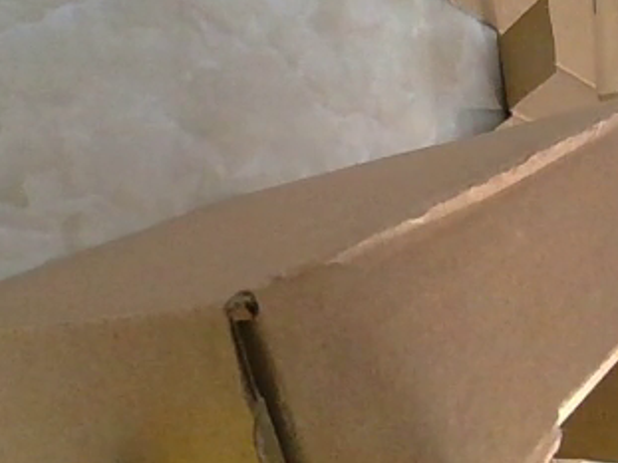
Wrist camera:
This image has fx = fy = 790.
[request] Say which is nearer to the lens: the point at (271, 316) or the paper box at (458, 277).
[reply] point at (271, 316)
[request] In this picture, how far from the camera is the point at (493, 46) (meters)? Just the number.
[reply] 0.445
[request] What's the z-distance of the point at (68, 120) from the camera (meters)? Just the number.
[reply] 0.233
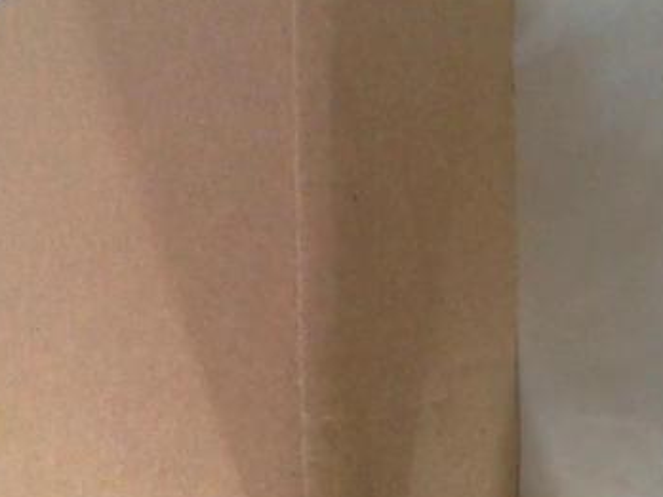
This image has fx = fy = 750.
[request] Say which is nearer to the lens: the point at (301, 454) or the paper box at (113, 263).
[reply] point at (301, 454)
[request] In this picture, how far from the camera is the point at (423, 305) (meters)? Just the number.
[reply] 0.106
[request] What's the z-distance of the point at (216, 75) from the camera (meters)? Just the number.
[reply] 0.104
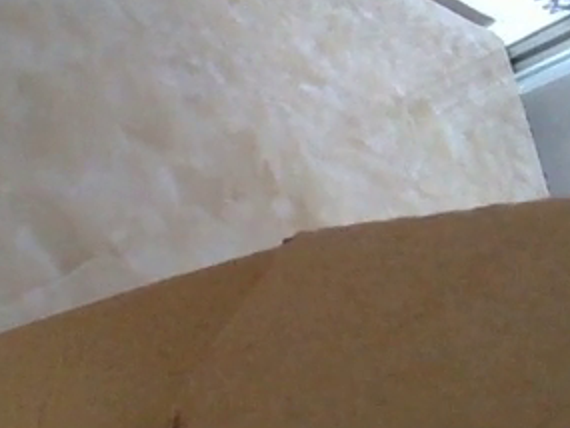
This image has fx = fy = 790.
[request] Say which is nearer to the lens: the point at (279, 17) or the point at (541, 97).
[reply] point at (279, 17)
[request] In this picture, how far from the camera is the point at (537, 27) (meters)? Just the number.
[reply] 0.786
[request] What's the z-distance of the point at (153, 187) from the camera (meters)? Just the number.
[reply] 0.355
